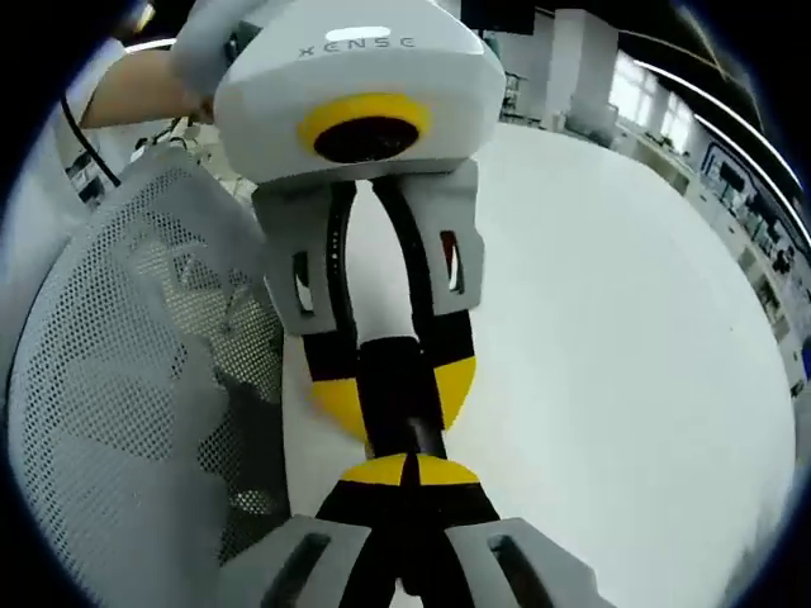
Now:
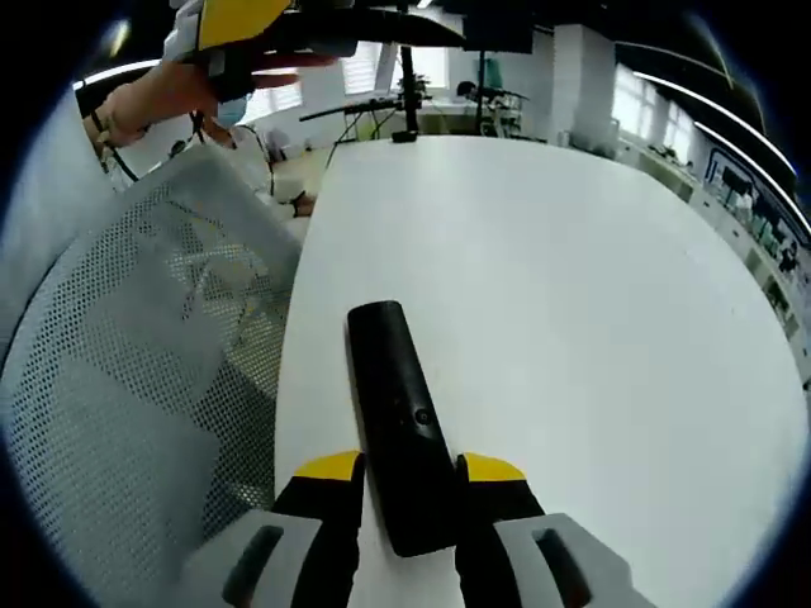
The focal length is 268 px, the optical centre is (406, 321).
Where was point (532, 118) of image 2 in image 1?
[528, 98]
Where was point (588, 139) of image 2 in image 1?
[584, 123]
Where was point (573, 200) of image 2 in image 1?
[574, 200]
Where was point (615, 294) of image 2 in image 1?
[613, 313]
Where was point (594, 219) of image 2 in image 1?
[596, 224]
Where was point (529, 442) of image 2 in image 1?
[521, 471]
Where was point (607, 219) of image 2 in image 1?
[608, 224]
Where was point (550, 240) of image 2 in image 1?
[552, 249]
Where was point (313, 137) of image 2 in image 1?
hidden
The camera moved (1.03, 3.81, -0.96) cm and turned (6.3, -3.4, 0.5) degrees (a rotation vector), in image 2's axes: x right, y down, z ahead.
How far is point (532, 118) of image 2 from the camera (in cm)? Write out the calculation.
Match in image 1: (528, 98)
Lens distortion: too large to triangulate
Depth by eye: about 202.5 cm
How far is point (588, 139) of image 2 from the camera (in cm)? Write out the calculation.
Match in image 1: (584, 123)
Lens distortion: too large to triangulate
Depth by eye: about 137.3 cm
